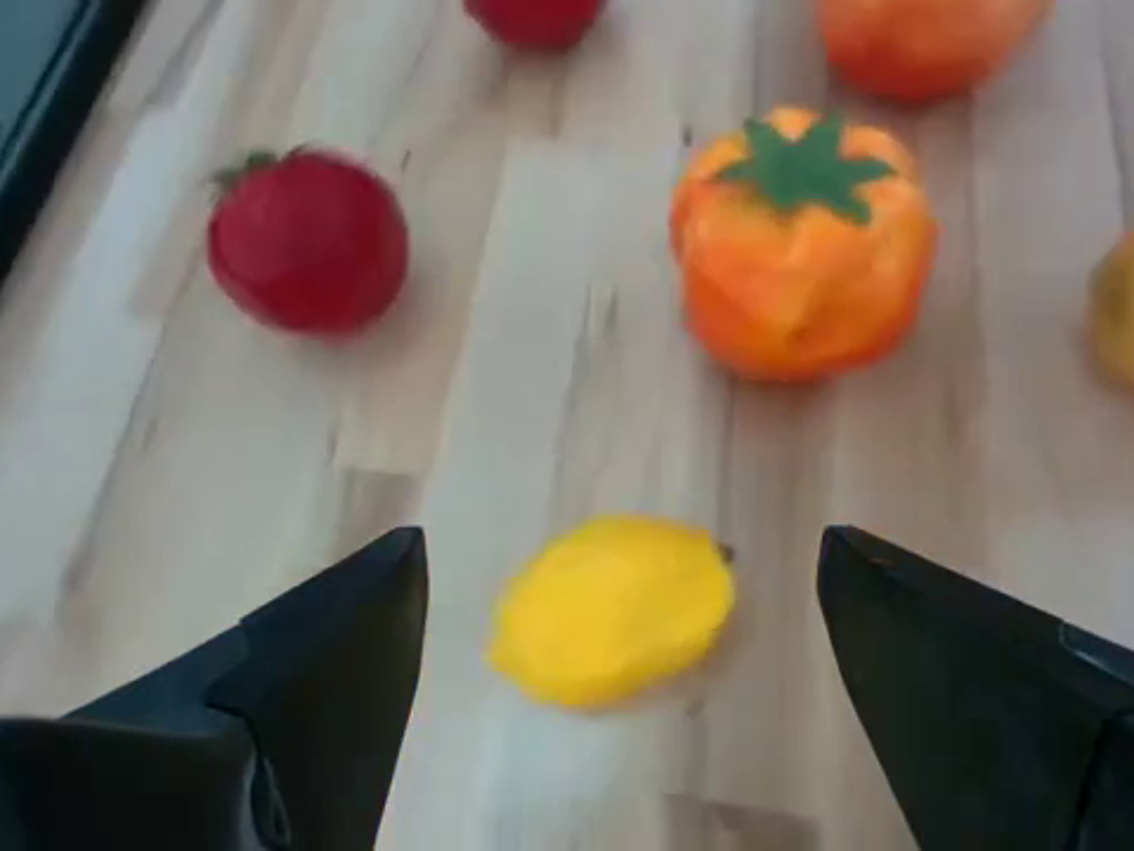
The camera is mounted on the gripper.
Prompt: Measure the width of the orange tomato @ column 806, row 228 from the image.
A: 128 mm
B: 241 mm
C: 68 mm
Response: C

Prompt: Determine whether the red tomato @ column 305, row 223 is narrower than 90 mm.
A: No
B: Yes
Response: B

Prompt: How far is the orange tomato @ column 806, row 228 from me, looking through this camera?
A: 201 mm
B: 137 mm
Response: A

Prompt: Pick the nearer of the red tomato @ column 305, row 223 and the yellow lemon @ column 610, row 615.
A: the red tomato
B: the yellow lemon
Response: B

